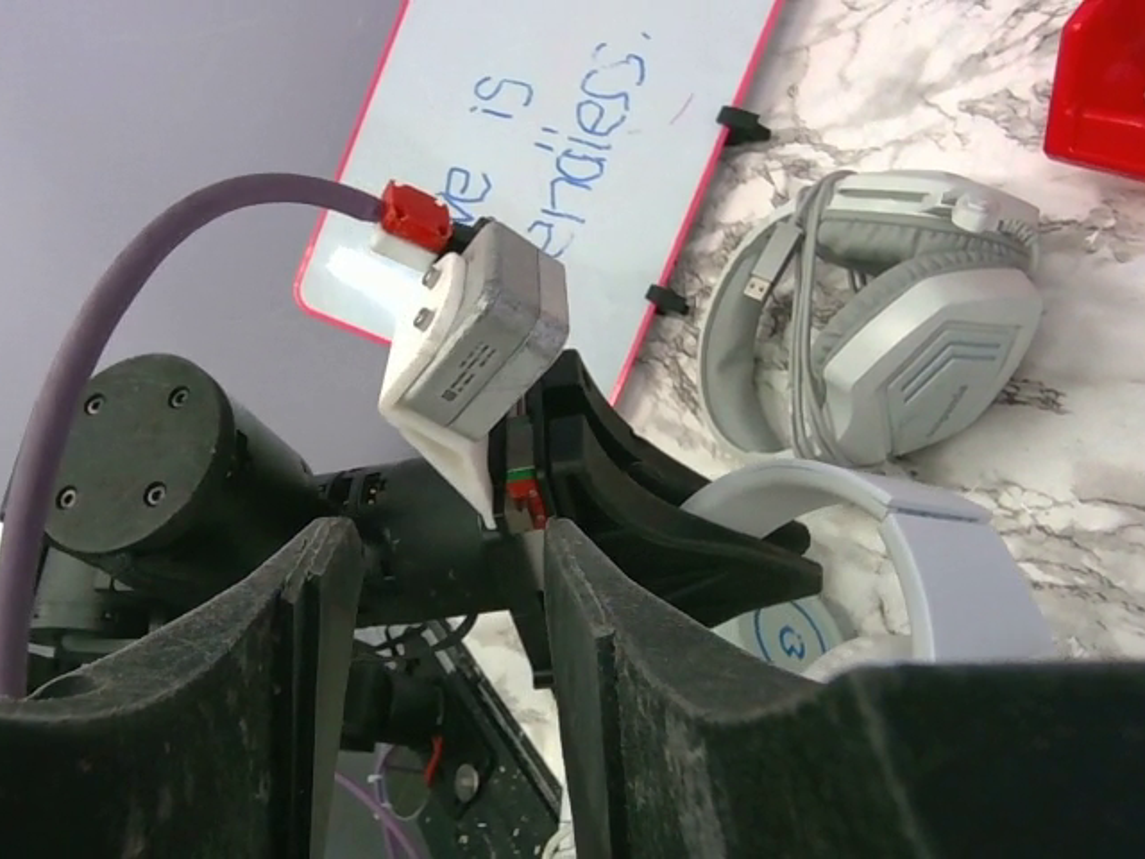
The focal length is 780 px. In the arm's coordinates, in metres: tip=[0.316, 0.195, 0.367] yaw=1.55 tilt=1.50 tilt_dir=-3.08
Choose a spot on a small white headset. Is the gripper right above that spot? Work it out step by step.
Small white headset: pixel (974, 612)
Going straight down, the gripper lands at: (1100, 760)
Gap right in the image ≈ 0.051 m, ignoring height (the point only appears left of the landing spot because of the viewpoint)
Gap up in the image ≈ -0.007 m, ignoring height (the point only appears above the landing spot because of the viewpoint)
Image right, in the arm's axes = (cos(yaw), sin(yaw)) = (cos(1.55), sin(1.55)) = (0.021, 1.000)
Image up, in the arm's axes = (-sin(yaw), cos(yaw)) = (-1.000, 0.021)
Move = gap right × image right + gap up × image up = 0.051 × (0.021, 1.000) + (-0.007) × (-1.000, 0.021) = (0.008, 0.051) m
New position = tip + move = (0.316, 0.195) + (0.008, 0.051) = (0.324, 0.246) m
Distance to move = √(0.008² + 0.051²) = 0.052 m
Lined up (within 0.02 m)? 0.052 ≥ 0.02, so no
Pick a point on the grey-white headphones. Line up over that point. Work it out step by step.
Grey-white headphones: pixel (904, 367)
Going straight down, the gripper lands at: (1100, 760)
Gap right in the image ≈ 0.011 m, ignoring height (the point only appears left of the landing spot because of the viewpoint)
Gap up in the image ≈ 0.166 m
Image right, in the arm's axes = (cos(yaw), sin(yaw)) = (cos(1.55), sin(1.55)) = (0.021, 1.000)
Image up, in the arm's axes = (-sin(yaw), cos(yaw)) = (-1.000, 0.021)
Move = gap right × image right + gap up × image up = 0.011 × (0.021, 1.000) + 0.166 × (-1.000, 0.021) = (-0.166, 0.014) m
New position = tip + move = (0.316, 0.195) + (-0.166, 0.014) = (0.150, 0.209) m
Distance to move = √((-0.166)² + 0.014²) = 0.167 m
Lined up before moving (within 0.02 m)? 0.167 ≥ 0.02, so no
